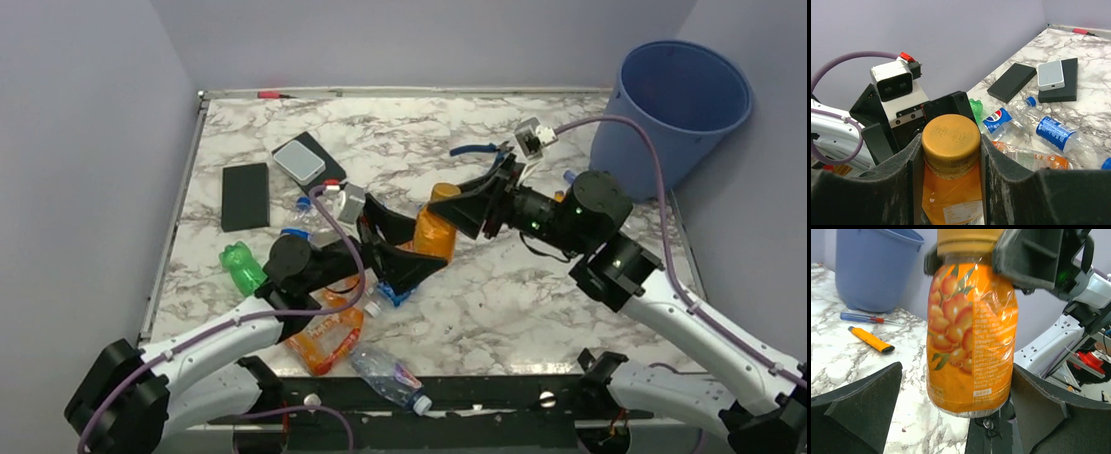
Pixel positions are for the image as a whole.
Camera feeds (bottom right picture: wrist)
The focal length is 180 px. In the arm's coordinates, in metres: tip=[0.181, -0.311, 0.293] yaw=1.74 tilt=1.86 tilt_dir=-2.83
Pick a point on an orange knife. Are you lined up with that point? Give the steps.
Orange knife: pixel (871, 339)
Spot straight below the gripper: (954, 367)
Offset right in the image ≈ -0.154 m
Offset up in the image ≈ 0.317 m
Image right, in the arm's axes = (cos(yaw), sin(yaw)) = (cos(1.74), sin(1.74)) = (-0.168, 0.986)
Image up, in the arm's axes = (-sin(yaw), cos(yaw)) = (-0.986, -0.168)
Move = offset right × image right + offset up × image up = -0.154 × (-0.168, 0.986) + 0.317 × (-0.986, -0.168) = (-0.287, -0.205) m
Target = tip + move = (0.181, -0.311) + (-0.287, -0.205) = (-0.106, -0.516) m
Distance to move = √((-0.287)² + (-0.205)²) = 0.353 m
Lined up (within 0.02 m)? 0.353 ≥ 0.02, so no
